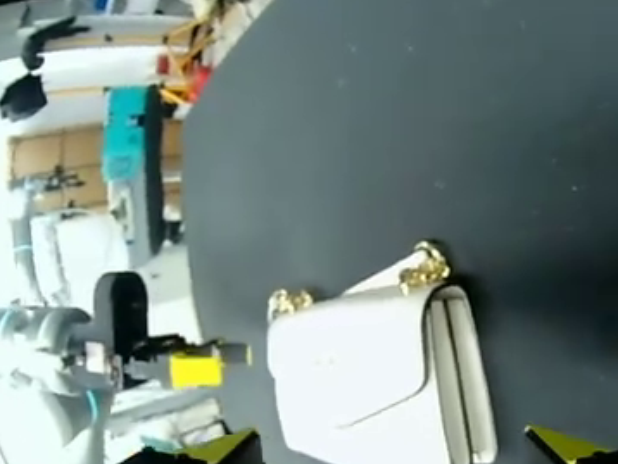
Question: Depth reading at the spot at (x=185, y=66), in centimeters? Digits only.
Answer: 311.4

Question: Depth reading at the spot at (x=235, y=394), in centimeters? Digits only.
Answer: 63.0

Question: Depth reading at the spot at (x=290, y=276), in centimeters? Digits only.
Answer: 40.1

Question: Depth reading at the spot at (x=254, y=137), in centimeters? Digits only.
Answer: 46.4

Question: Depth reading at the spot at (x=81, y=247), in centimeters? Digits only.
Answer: 249.8

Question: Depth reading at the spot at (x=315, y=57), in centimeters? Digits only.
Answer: 34.8

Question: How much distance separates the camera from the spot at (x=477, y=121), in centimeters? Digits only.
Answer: 20.4

